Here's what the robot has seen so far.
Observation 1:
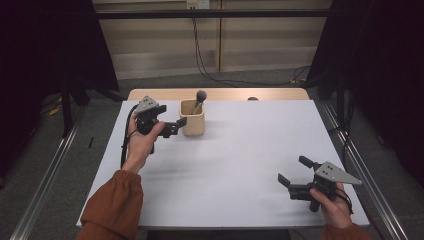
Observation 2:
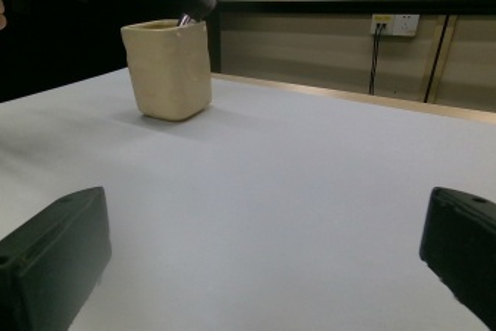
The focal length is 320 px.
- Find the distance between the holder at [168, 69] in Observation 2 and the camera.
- Looks like 36.1 centimetres.
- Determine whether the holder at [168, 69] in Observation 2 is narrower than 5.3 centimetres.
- nope
